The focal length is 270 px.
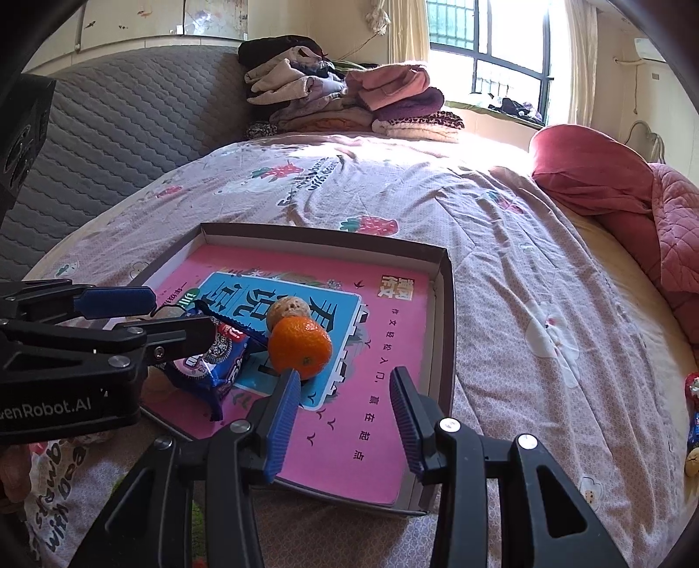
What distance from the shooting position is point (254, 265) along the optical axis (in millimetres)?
278

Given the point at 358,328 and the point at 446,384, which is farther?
the point at 358,328

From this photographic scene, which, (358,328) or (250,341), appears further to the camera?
(358,328)

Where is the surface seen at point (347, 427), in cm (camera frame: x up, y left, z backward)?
(-7.3, -0.1, -14.9)

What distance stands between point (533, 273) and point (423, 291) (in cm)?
15.5

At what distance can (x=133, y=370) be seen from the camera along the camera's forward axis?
0.06 metres

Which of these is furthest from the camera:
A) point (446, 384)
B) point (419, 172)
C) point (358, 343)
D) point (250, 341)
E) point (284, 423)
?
point (419, 172)

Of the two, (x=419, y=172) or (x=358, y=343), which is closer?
(x=358, y=343)

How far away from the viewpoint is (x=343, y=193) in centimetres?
40.9

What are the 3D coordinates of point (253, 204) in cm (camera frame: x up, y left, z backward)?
(16.3, 15.1, -39.3)

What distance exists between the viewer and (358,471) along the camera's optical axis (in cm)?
12.7

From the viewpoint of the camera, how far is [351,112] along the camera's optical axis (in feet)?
3.10

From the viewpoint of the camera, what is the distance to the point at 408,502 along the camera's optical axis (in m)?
0.11

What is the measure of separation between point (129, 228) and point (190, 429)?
0.45 meters

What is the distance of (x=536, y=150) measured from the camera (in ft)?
1.68

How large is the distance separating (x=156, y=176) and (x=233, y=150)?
29.0cm

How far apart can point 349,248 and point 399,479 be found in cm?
21.6

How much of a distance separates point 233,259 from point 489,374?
28.1cm

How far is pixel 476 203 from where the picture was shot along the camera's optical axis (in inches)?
15.51

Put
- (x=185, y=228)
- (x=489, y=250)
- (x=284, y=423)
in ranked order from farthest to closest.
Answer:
(x=185, y=228), (x=489, y=250), (x=284, y=423)

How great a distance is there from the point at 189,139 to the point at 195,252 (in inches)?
33.15

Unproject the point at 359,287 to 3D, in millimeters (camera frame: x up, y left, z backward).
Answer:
(16, -11, -245)

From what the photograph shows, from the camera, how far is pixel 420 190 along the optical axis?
41.7 centimetres
